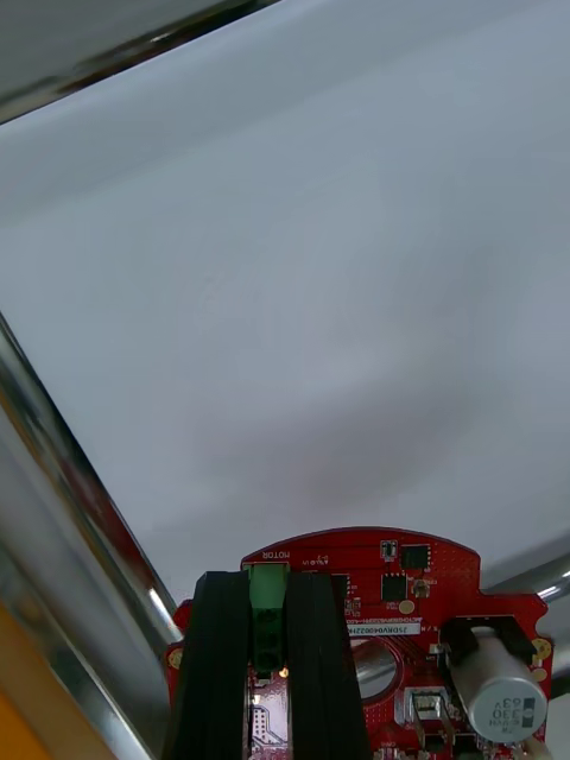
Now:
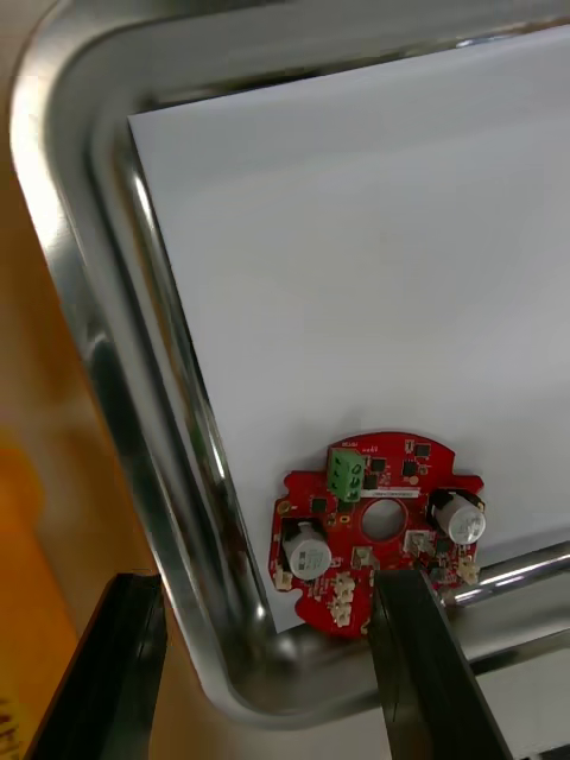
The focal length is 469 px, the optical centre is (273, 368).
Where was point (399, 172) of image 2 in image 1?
[242, 167]
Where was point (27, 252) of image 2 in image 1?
out of view
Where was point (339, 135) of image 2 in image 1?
[157, 141]
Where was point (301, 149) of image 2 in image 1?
[116, 165]
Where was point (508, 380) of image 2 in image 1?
[444, 383]
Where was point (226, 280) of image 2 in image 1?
[71, 329]
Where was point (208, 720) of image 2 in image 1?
out of view
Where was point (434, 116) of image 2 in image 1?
[267, 93]
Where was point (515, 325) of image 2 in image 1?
[437, 318]
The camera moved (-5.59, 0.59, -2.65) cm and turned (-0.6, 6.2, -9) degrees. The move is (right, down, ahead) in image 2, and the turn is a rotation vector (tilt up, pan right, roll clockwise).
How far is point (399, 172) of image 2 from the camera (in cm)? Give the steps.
In image 1: (242, 167)
Lens distortion: small
Corrected for the turn = (242, 167) rotated by (0.6, -6.2, 9) degrees = (223, 153)
Shift in x = 223 - 399 = -176 px
Pixels from centre = 223 - 273 = -50 px
Depth = (focal length · move right - pixels from centre · move ahead) / shift = (469 · (-5.59) - (-50) · (-2.65)) / (-176) = (-2621.71 - 132.5) / (-176) = -2754.21 / (-176) = 15.6 cm
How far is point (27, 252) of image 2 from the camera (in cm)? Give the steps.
In image 1: out of view, so can't triangulate
Estimated depth ≈ 14.9 cm
